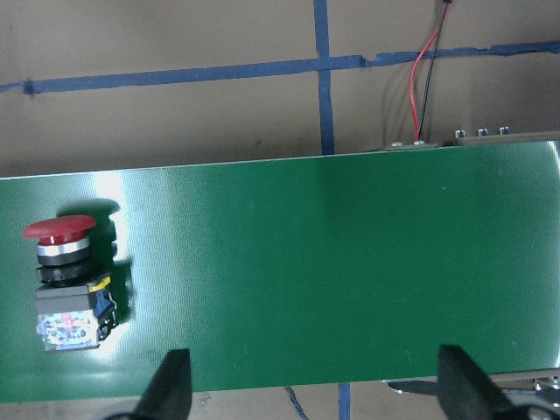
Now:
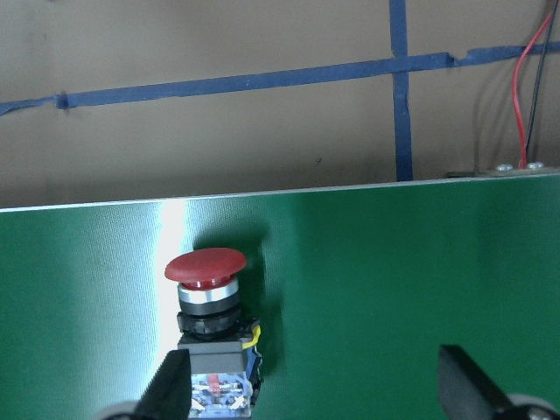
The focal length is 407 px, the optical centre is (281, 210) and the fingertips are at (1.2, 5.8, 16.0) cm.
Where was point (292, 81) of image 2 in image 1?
[235, 75]
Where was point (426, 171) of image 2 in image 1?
[345, 150]
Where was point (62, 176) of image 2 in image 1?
[21, 152]
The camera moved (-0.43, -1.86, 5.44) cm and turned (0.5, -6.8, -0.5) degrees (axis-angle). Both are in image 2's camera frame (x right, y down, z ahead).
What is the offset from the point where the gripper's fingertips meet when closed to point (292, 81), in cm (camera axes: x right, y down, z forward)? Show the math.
In image 1: (235, 75)
Lens distortion: small
Corrected for the turn = (235, 75) rotated by (-0.5, 6.8, 0.5) degrees = (285, 80)
Shift in x = 285 - 292 = -7 px, too small to triangulate
Estimated depth ~ 27.2 cm
Right of the camera = (x - centre x) * depth / focal length = (292 - 281) * 27.2 / 407 = 0.7 cm
Down from the camera = (y - centre y) * depth / focal length = (81 - 210) * 27.2 / 407 = -8.6 cm
Offset = (right, down, depth) - fingertips = (0.7, -8.6, 27.2) - (1.2, 5.8, 16.0) = (-0.5, -14.4, 11.2) cm
Would the fingertips close on that exact spot? no
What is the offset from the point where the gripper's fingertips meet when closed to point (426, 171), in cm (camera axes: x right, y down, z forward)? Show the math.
In image 1: (345, 150)
Lens distortion: small
Corrected for the turn = (345, 150) rotated by (-0.5, 6.8, 0.5) degrees = (396, 153)
Shift in x = 396 - 426 = -30 px
Pixels from centre = 396 - 281 = 115 px
Depth = (focal length * move right - pixels from centre * move ahead) / shift = (407 * (-0.43) - 115 * 5.44) / (-30) = (-175.01 - 625.6) / (-30) = -800.61 / (-30) = 26.7 cm
Right of the camera = (x - centre x) * depth / focal length = (426 - 281) * 26.7 / 407 = 9.5 cm
Down from the camera = (y - centre y) * depth / focal length = (171 - 210) * 26.7 / 407 = -2.6 cm
Offset = (right, down, depth) - fingertips = (9.5, -2.6, 26.7) - (1.2, 5.8, 16.0) = (8.3, -8.4, 10.7) cm
Would the fingertips close on that exact spot? no
